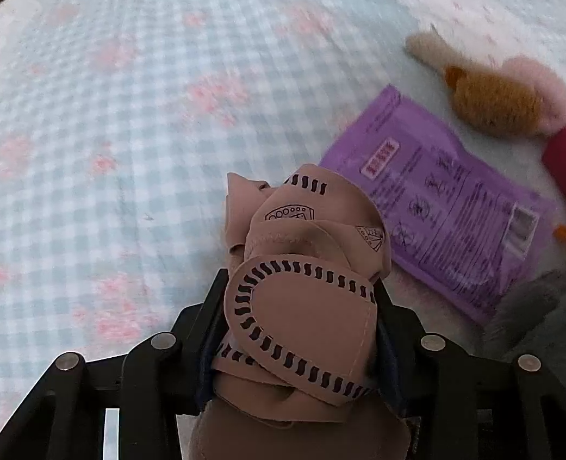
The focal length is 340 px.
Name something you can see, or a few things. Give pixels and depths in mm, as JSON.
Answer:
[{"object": "checked bedspread", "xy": [81, 133], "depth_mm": 213}, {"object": "purple packet", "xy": [435, 210], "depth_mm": 186}]

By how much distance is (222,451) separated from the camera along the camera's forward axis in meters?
0.07

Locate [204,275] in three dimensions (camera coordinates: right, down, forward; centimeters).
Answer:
(-4.1, 2.4, 17.2)

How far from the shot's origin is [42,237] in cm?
18.0

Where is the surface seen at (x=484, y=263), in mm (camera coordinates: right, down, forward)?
(119, 22, 172)

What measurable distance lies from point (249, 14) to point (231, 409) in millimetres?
308

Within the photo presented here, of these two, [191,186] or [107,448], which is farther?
[191,186]

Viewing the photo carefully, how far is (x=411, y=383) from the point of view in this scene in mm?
67

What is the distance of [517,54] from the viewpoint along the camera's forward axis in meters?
0.25

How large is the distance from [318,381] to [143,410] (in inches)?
1.63

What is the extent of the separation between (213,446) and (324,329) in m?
0.04

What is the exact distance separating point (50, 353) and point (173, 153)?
148 millimetres

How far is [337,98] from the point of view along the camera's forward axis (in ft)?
0.72

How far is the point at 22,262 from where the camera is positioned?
17.3cm

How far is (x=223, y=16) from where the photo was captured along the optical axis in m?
0.26

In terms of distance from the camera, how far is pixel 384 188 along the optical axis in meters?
0.19

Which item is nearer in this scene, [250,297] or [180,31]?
[250,297]

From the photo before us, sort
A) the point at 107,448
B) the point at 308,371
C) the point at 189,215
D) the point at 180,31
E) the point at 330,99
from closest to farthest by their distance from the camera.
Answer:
1. the point at 308,371
2. the point at 107,448
3. the point at 189,215
4. the point at 330,99
5. the point at 180,31
